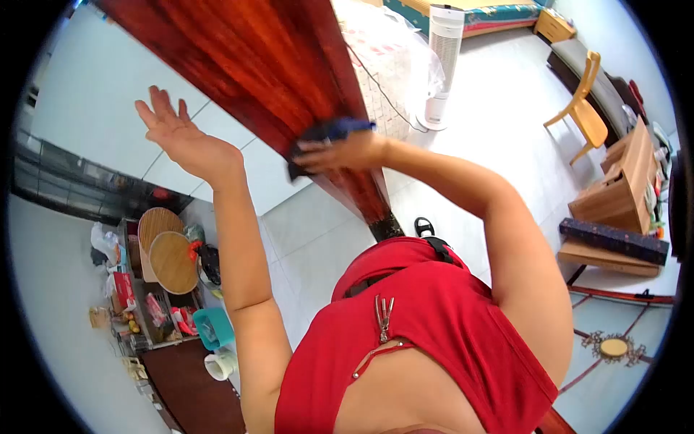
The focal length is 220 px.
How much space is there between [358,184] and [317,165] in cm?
35.7

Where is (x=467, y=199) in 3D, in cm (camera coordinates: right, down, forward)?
(19.4, -0.9, 32.3)

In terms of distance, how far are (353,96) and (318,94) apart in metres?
0.069

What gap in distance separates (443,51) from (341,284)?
1.097 meters

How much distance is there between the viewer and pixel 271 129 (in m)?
0.326

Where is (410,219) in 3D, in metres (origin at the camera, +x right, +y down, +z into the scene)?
(0.412, 0.095, 1.429)

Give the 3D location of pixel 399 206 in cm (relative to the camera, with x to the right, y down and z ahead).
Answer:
(34.5, 0.7, 145.0)

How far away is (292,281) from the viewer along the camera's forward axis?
144.4 centimetres

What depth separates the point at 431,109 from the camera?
1399mm

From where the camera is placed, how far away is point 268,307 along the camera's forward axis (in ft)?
1.057

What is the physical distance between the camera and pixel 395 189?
57.58 inches

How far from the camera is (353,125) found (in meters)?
0.355

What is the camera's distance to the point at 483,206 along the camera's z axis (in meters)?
0.301

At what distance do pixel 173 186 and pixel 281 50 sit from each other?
3.645 ft

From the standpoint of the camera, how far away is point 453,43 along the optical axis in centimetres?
75.6

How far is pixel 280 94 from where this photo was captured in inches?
10.57
